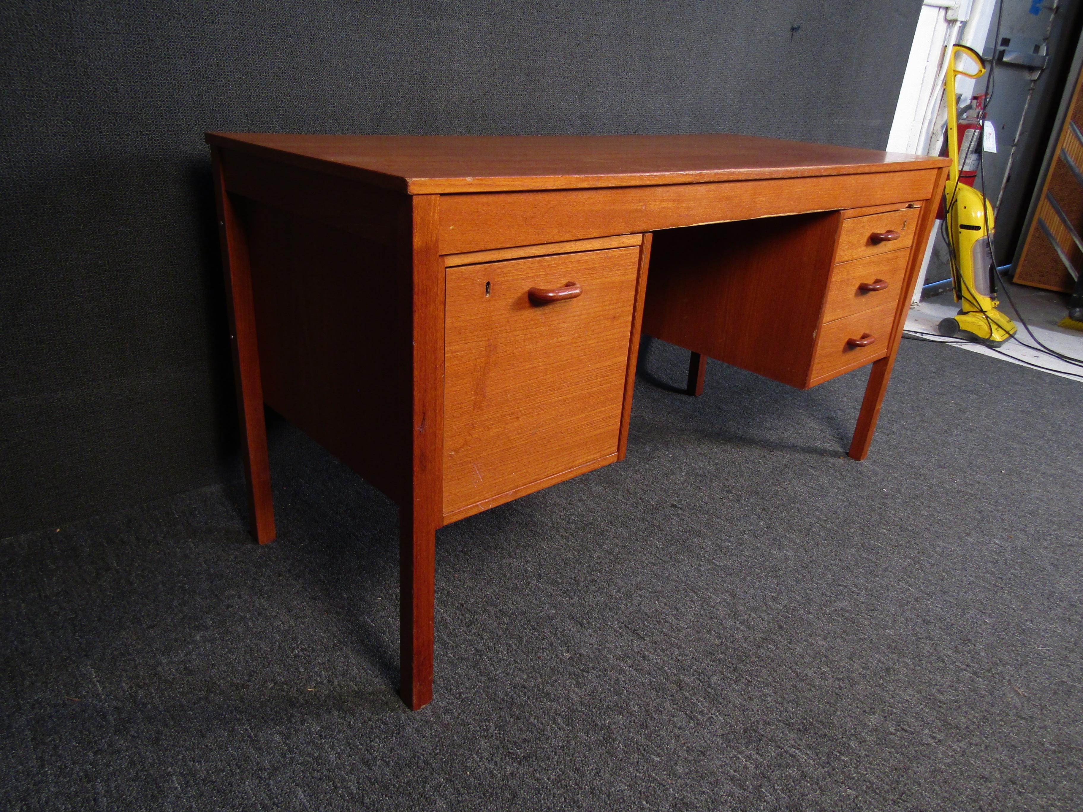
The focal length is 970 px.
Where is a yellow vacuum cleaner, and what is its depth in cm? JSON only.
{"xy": [970, 236], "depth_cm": 358.3}
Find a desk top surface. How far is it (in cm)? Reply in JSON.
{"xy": [559, 159], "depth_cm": 167.0}
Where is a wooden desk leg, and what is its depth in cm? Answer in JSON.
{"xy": [424, 450], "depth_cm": 143.4}
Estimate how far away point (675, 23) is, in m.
2.532
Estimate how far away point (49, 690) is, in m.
1.559
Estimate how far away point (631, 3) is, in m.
2.410
